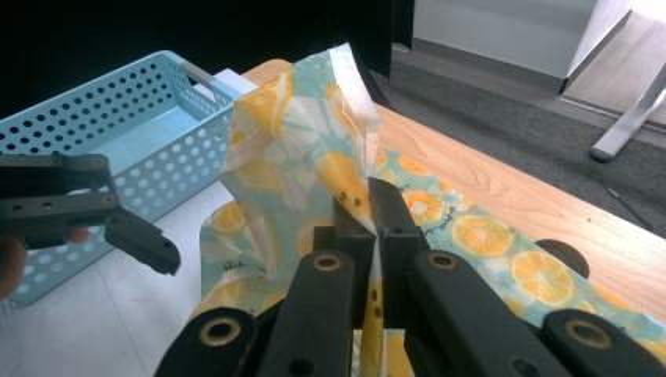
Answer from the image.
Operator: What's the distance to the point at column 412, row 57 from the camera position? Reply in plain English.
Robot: The camera is 174.6 centimetres from the point at column 412, row 57.
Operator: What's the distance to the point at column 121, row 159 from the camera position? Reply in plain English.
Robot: The camera is 45.2 centimetres from the point at column 121, row 159.
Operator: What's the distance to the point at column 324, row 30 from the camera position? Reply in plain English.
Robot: The camera is 141.4 centimetres from the point at column 324, row 30.
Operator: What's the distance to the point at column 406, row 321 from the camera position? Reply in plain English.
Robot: The camera is 7.8 centimetres from the point at column 406, row 321.
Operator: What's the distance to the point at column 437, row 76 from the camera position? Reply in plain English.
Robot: The camera is 160.7 centimetres from the point at column 437, row 76.
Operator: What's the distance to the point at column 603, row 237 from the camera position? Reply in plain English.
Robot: The camera is 31.5 centimetres from the point at column 603, row 237.
